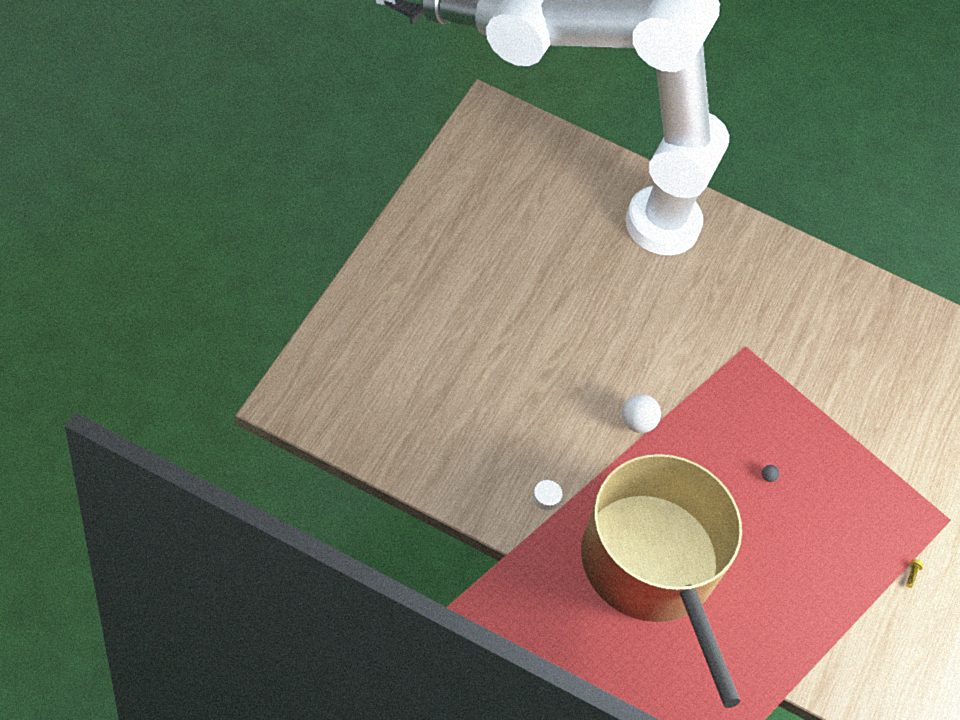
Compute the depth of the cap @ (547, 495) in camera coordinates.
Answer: 7ft
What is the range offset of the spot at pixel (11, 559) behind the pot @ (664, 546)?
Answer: 2ft
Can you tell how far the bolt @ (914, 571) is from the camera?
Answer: 7ft
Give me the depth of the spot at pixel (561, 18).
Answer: 7ft
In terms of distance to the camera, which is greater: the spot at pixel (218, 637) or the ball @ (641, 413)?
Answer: the ball @ (641, 413)
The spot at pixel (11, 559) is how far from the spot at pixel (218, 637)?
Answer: 3ft
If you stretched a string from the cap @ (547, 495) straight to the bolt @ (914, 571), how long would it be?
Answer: 2ft
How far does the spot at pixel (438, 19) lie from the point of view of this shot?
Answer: 7ft
